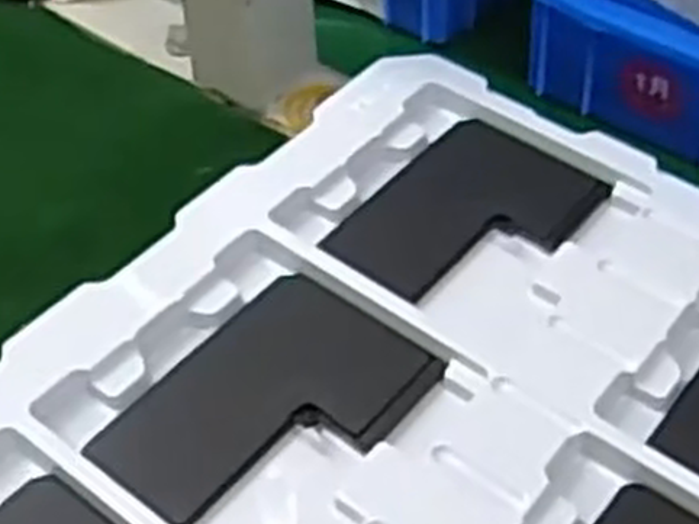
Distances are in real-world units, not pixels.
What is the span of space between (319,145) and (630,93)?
0.143 meters

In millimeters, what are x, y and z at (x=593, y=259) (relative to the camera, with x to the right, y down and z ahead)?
(82, -1, 384)

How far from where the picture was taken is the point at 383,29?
55.9 centimetres

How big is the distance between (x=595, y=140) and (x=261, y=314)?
14.0 cm

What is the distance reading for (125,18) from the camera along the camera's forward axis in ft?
1.825

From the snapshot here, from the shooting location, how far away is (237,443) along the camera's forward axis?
348mm

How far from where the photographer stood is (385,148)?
16.83 inches

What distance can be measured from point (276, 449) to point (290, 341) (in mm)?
38

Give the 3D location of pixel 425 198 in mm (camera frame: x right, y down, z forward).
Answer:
(27, -23, 413)

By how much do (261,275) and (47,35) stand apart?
0.226 m

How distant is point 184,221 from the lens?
15.66 inches

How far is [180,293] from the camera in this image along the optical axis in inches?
14.87

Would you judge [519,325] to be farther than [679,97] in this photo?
No

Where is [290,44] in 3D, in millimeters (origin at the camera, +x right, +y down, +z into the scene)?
(-25, -93, 494)

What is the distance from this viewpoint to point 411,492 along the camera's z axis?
1.077ft

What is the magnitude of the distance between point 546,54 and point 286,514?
0.252 m

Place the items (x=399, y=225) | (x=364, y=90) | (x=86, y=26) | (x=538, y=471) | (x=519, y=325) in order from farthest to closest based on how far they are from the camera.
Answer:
(x=86, y=26) > (x=364, y=90) > (x=399, y=225) > (x=519, y=325) > (x=538, y=471)

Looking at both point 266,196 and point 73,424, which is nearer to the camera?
point 73,424

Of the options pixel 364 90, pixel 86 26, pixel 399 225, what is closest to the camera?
pixel 399 225

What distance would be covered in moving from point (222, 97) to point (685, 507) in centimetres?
28.0

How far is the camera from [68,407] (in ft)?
1.162

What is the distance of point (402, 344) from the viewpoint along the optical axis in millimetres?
368

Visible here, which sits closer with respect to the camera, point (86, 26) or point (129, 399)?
point (129, 399)
